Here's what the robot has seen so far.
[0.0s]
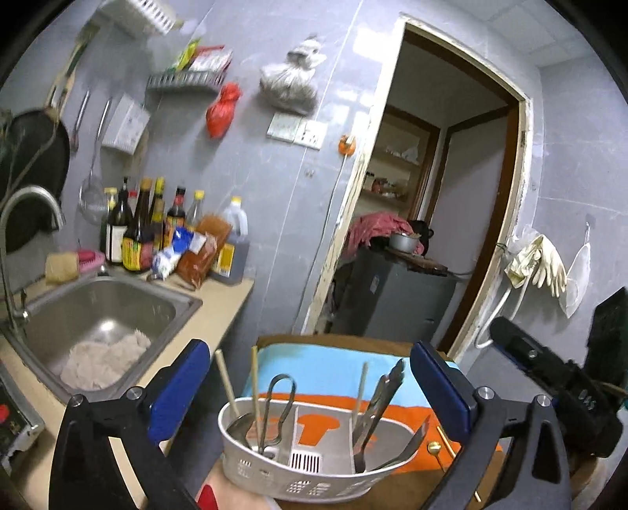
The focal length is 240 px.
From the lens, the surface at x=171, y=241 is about 662 mm away.
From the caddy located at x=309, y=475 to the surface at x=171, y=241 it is 724 mm.
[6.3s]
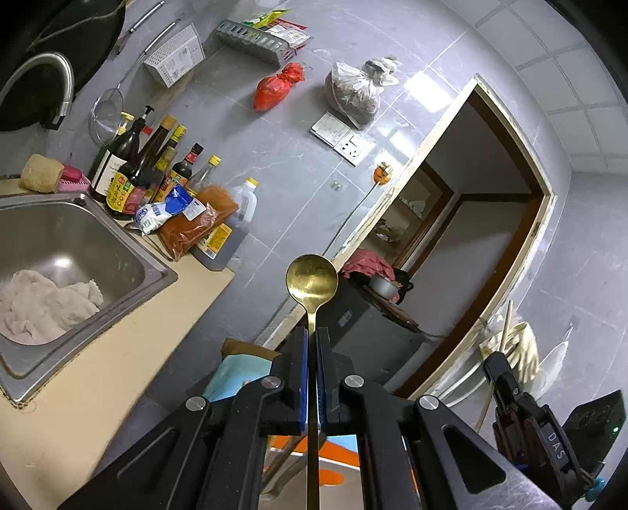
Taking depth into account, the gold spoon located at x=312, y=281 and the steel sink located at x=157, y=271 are 408 mm apart.
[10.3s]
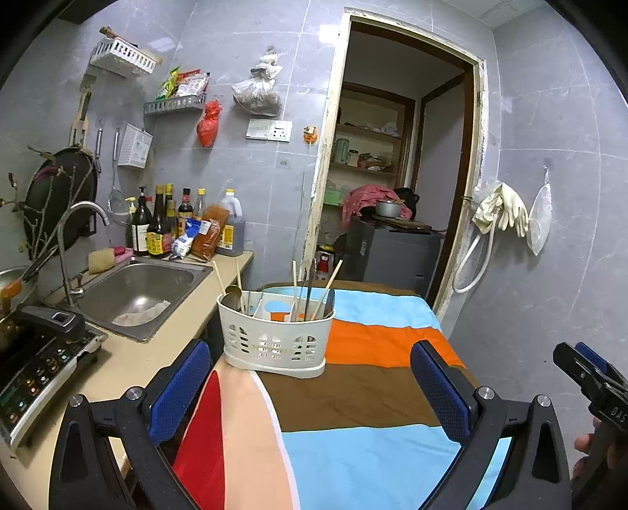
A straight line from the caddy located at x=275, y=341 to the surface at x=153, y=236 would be 668 mm long.
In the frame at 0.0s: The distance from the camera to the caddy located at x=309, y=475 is 146 mm.
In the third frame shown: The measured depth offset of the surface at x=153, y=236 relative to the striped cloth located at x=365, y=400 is 370 mm.
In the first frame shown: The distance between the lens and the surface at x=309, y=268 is 788 mm.
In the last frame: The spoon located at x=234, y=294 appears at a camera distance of 381 mm.
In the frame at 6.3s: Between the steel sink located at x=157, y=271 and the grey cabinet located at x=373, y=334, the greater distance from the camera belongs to the grey cabinet.
